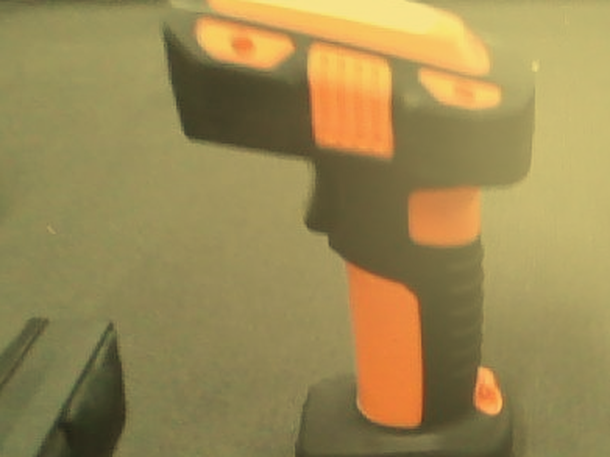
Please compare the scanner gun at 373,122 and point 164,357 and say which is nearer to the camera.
Comparing how far the scanner gun at 373,122 and point 164,357 are from the camera, the nearer is the scanner gun at 373,122.
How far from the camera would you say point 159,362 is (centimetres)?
From where the picture was taken, point 159,362 is about 35.4 centimetres away.
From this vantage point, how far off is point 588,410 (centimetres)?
Seen from the camera, point 588,410 lies at a depth of 30.0 centimetres.
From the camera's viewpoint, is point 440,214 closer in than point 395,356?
yes
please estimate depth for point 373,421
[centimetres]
The camera is separated from point 373,421 by 27.6 centimetres.
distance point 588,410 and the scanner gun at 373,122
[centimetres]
Point 588,410 and the scanner gun at 373,122 sit about 17.1 centimetres from each other.
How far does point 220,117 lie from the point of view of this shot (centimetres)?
The image puts point 220,117 at a depth of 19.8 centimetres.
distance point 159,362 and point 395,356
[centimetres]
The distance separating point 159,362 and point 395,356 is roughly 13.4 centimetres.
